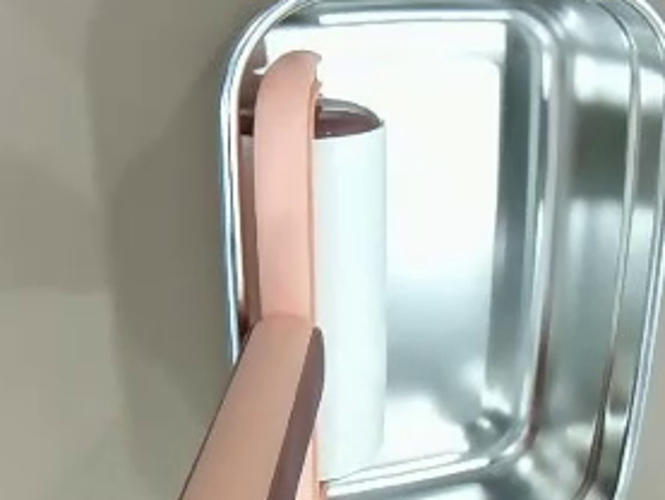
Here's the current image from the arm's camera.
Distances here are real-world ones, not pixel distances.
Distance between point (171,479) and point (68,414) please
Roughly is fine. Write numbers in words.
forty-three millimetres
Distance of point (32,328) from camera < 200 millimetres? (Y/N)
N
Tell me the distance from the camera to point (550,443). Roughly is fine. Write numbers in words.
three hundred one millimetres
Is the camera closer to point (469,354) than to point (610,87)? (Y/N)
N
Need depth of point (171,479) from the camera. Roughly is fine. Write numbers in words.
two hundred eighty millimetres
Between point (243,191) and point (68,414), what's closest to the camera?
point (243,191)
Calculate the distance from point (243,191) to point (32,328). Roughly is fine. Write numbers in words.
eighty-nine millimetres
